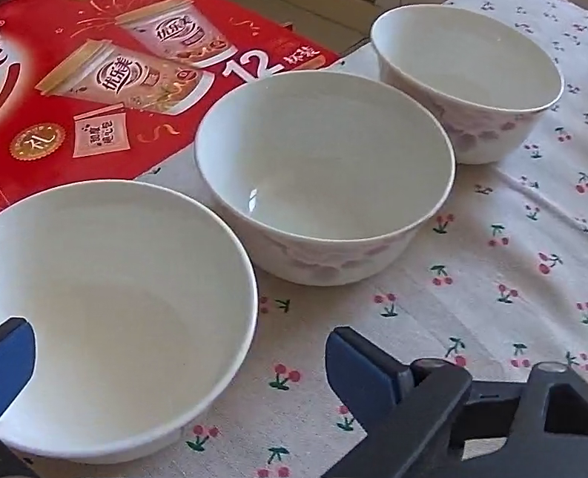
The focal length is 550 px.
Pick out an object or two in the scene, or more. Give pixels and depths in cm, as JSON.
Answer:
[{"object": "red carton", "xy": [50, 86], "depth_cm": 38.7}]

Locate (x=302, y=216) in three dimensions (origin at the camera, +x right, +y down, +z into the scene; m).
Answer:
(0.004, -0.011, 0.272)

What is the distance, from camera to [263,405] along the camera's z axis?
0.680 feet

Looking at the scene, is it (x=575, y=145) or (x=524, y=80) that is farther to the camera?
(x=575, y=145)

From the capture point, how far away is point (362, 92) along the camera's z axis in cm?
26.1

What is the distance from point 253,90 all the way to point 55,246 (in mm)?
121

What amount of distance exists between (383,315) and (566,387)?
0.149 m

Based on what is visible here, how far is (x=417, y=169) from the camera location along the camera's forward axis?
243 mm

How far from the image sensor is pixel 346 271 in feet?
0.711

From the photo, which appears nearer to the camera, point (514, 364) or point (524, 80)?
point (514, 364)

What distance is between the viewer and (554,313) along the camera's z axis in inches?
9.52

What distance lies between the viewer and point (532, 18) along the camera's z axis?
16.98 inches

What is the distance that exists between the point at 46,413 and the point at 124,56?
1.095 ft

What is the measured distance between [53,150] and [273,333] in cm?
20.8

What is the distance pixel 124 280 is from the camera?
0.186m

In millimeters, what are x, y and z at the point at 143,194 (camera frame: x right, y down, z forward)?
(-51, -15, 185)

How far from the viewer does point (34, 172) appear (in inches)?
12.72

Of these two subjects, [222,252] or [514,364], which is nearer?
[222,252]
